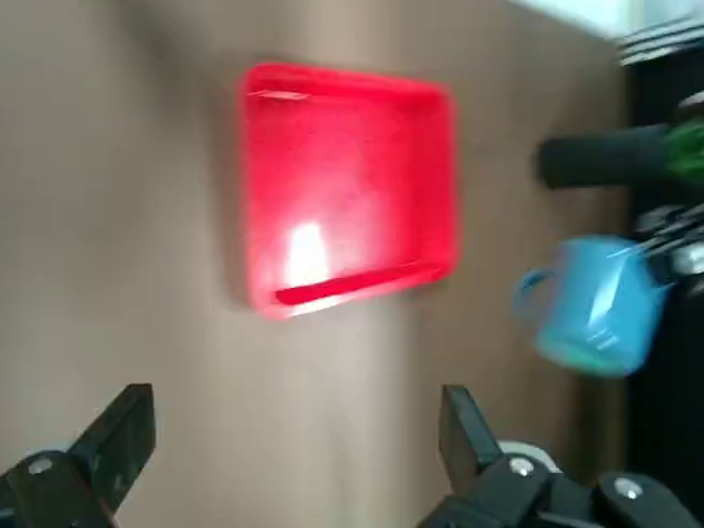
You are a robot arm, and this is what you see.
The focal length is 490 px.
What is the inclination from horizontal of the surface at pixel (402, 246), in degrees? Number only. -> 2
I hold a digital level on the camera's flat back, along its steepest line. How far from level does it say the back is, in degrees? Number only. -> 43
